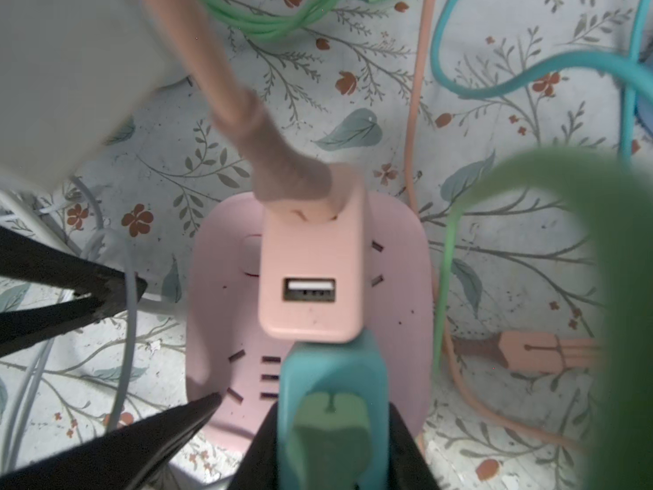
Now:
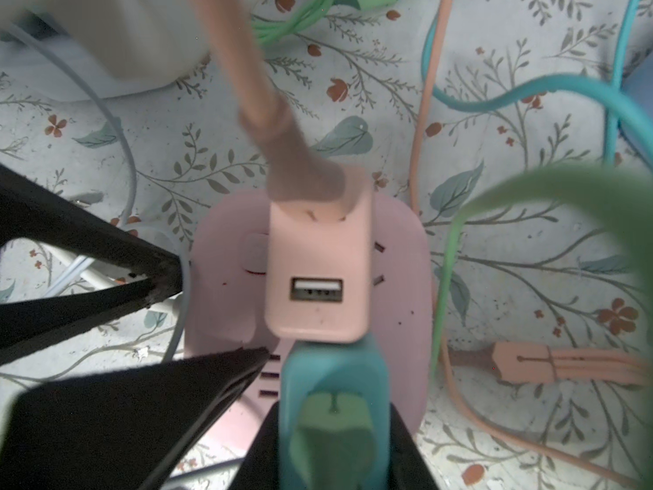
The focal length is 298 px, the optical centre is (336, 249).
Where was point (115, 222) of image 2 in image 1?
[129, 217]
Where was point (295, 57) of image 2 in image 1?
[304, 51]
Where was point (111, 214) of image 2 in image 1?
[125, 209]
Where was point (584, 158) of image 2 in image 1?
[600, 146]
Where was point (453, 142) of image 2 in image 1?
[463, 133]
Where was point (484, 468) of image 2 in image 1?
[499, 463]
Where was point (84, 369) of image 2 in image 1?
[98, 362]
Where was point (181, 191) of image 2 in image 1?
[192, 186]
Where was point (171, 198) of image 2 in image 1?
[183, 193]
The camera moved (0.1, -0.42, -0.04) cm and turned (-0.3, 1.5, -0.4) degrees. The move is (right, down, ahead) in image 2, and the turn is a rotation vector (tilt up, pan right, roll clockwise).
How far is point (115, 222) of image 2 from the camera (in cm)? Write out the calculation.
Same point in image 1: (129, 217)
Lens distortion: small
Without the rotation = (129, 217) rotated by (0.3, -1.5, 0.4) degrees = (117, 213)
Parallax in y = 213 - 222 = -9 px, too small to triangulate
Depth by eye ≈ 15.7 cm
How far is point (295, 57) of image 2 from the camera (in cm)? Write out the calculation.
Same point in image 1: (304, 51)
Lens distortion: small, but non-square pixels can throw off triangulation
Depth by eye ≈ 15.7 cm
